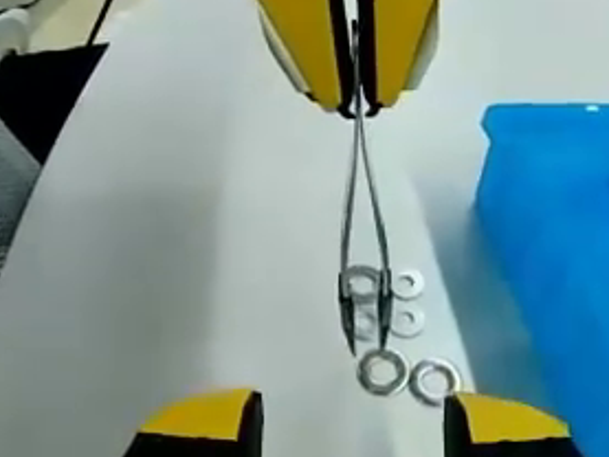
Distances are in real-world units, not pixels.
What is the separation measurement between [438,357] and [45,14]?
3.115 m

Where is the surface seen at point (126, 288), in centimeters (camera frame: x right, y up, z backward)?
(-7.9, -2.7, -19.4)

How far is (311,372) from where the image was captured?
0.549 ft

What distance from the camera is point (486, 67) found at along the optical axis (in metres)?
0.317

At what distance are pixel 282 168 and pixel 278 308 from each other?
0.280ft

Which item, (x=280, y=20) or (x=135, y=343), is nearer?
(x=280, y=20)

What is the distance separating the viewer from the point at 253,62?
1.053 feet

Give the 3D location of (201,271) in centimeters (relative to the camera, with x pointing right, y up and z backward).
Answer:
(-4.5, -1.9, -19.9)

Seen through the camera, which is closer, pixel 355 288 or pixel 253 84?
pixel 355 288

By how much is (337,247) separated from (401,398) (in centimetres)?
7.5

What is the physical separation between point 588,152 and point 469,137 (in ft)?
0.241

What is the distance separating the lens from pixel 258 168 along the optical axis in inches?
9.58

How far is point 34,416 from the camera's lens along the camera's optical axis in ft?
0.497

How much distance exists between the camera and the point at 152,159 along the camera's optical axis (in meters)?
0.252

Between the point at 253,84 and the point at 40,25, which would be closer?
the point at 253,84

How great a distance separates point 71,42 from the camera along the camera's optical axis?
2037mm

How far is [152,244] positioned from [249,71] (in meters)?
0.159

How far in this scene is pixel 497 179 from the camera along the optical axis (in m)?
0.189

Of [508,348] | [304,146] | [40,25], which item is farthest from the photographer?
[40,25]

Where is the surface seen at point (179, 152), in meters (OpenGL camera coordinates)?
(-0.072, 0.042, -0.254)

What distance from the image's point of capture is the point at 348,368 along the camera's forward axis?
0.168 meters

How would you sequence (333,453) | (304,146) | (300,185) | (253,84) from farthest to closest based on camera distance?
(253,84) > (304,146) > (300,185) > (333,453)
